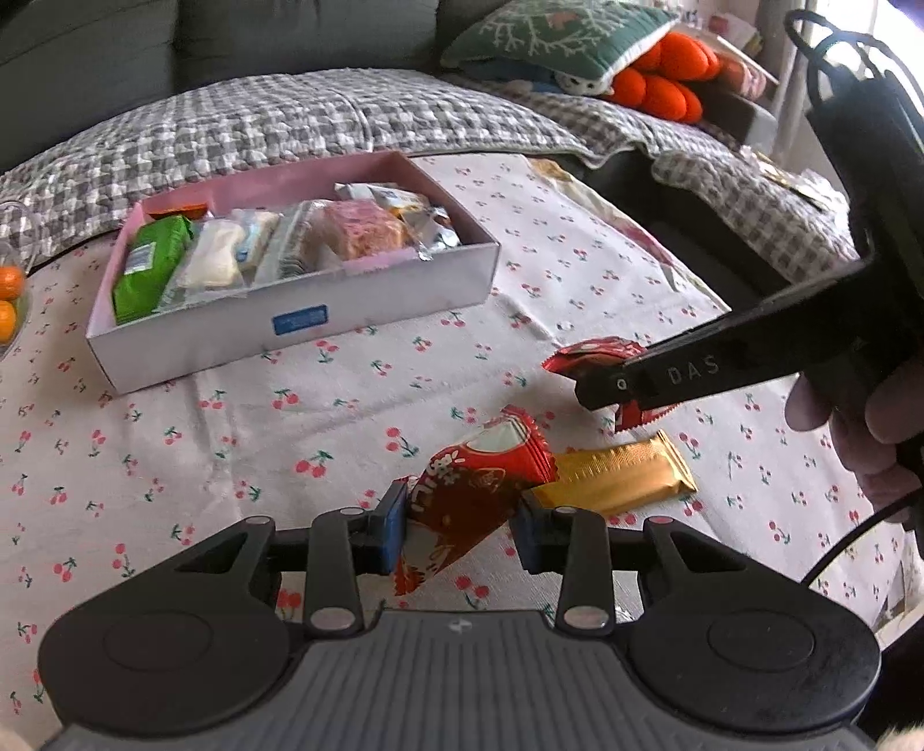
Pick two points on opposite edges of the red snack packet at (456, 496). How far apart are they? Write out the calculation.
Physical size ≈ 3.0 cm
Edge pixels: (429, 462), (487, 535)
Apparent size = sqrt((487 - 429)^2 + (535 - 462)^2) = 93 px
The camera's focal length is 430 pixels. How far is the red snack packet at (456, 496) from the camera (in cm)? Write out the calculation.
Distance from the camera = focal length * physical size / apparent size = 430 * 3.0 / 93 = 13.9 cm
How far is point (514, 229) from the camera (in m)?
0.36
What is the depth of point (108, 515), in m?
0.15
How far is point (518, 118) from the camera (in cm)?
49.0
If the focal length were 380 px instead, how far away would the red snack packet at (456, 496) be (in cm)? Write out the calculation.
Distance from the camera = focal length * physical size / apparent size = 380 * 3.0 / 93 = 12.3 cm
